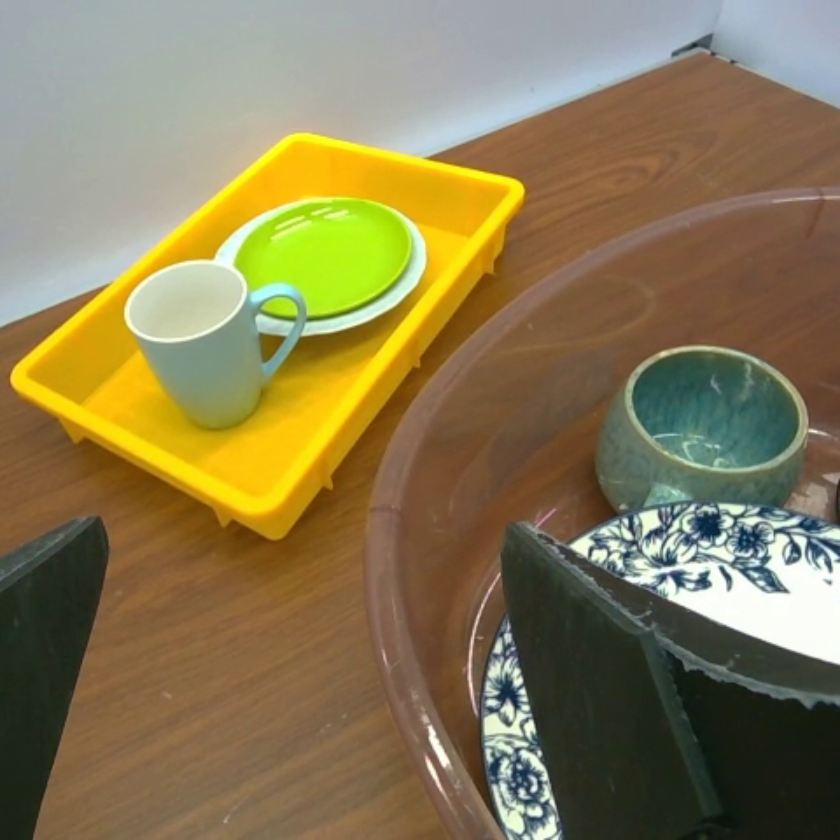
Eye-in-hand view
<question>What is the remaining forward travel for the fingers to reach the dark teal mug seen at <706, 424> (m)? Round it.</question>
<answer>about 0.21m</answer>
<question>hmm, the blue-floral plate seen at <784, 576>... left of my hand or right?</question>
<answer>right</answer>
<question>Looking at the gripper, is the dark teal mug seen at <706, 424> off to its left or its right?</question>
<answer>right</answer>
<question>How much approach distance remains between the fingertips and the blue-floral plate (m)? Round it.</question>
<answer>about 0.07m</answer>
